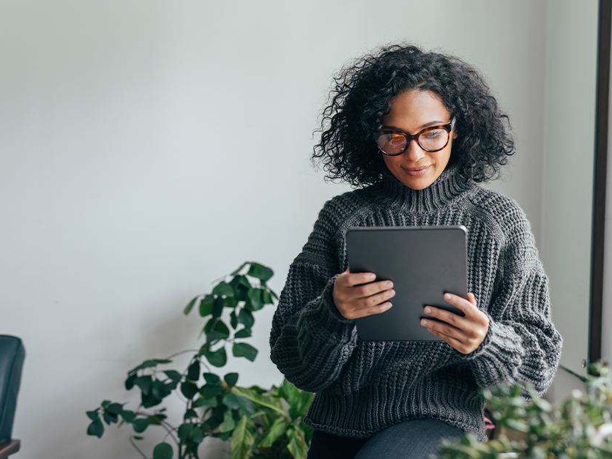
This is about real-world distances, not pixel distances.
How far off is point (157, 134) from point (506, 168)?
1.37m

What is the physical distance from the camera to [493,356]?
83 centimetres

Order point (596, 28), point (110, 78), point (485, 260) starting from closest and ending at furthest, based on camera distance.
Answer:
point (485, 260) < point (596, 28) < point (110, 78)

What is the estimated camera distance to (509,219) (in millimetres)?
988

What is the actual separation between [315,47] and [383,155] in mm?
1054

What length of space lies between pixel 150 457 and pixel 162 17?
1748 millimetres

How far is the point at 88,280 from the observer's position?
1.94 m

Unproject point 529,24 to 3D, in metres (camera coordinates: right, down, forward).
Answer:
(0.87, -0.80, 1.92)

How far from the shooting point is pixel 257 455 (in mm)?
1794

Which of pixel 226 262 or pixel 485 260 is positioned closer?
pixel 485 260

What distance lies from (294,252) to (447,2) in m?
1.16

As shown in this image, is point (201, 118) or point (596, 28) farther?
point (201, 118)

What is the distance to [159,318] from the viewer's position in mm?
1964

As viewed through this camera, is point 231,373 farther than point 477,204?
Yes

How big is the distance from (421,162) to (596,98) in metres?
0.92

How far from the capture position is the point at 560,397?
178 centimetres

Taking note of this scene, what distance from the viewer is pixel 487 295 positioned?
3.16 feet

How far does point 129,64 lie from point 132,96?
126 mm

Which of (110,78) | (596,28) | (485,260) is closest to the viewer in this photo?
(485,260)

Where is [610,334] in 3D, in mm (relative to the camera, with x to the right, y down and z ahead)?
(909, 312, 1461)

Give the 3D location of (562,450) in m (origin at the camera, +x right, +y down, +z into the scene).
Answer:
(0.19, 0.16, 0.36)

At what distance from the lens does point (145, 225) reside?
195cm

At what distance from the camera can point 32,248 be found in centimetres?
192
